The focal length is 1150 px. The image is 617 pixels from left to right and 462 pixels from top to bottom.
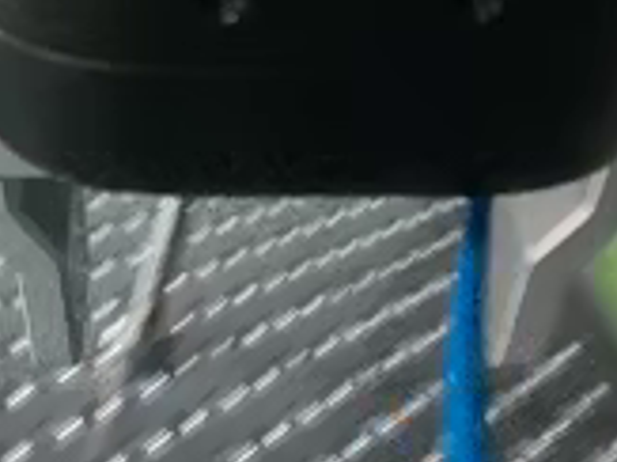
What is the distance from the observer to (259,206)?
366 mm

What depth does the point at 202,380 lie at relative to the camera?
0.894 feet

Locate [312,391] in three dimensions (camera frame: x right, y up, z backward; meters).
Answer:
(0.001, -0.040, -0.283)

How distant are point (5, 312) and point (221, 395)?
5.6cm

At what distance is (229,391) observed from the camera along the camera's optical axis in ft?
0.892

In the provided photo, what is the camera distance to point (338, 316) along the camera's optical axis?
32.2 cm

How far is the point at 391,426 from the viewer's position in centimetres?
28.2

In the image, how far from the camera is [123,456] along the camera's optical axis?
239mm

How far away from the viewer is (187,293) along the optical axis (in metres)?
0.306

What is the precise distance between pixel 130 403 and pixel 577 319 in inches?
6.52

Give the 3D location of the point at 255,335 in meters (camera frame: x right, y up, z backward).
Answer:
(-0.014, -0.027, -0.298)

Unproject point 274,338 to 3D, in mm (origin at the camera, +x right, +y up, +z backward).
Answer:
(-9, -28, -300)

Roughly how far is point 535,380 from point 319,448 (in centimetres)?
8.4

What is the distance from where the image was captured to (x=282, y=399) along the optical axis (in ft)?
0.908

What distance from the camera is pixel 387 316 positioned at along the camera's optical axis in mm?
331

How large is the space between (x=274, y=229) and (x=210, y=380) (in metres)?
0.093
